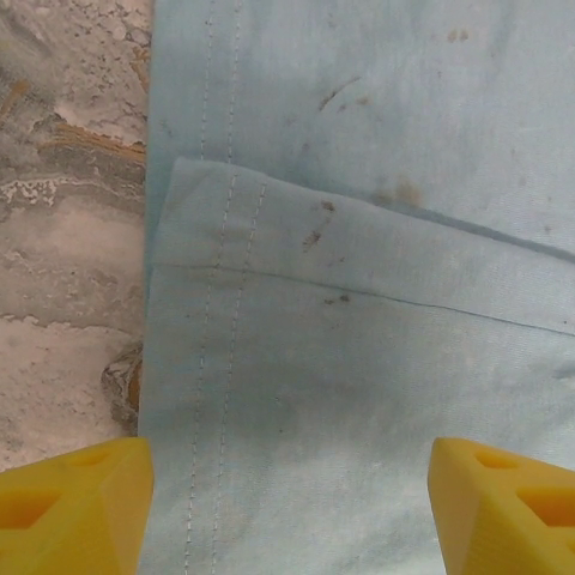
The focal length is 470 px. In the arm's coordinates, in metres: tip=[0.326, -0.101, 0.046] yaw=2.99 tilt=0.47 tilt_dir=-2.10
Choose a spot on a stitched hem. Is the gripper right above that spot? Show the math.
Stitched hem: at (206, 359)
Spot straight below the gripper: (269, 422)
Error right in the picture ≈ -0.016 m
Error up in the picture ≈ 0.018 m
Picture right, in the arm's axes = (cos(yaw), sin(yaw)) = (cos(2.99), sin(2.99)) = (-0.989, 0.151)
Picture up, in the arm's axes = (-sin(yaw), cos(yaw)) = (-0.151, -0.989)
Move = error right × picture right + error up × picture up = -0.016 × (-0.989, 0.151) + 0.018 × (-0.151, -0.989) = (0.013, -0.020) m
New position = tip + move = (0.326, -0.101) + (0.013, -0.020) = (0.339, -0.121) m
Length of the move = √(0.013² + (-0.020)²) = 0.024 m
Lined up (within 0.02 m)? 0.024 ≥ 0.02, so no
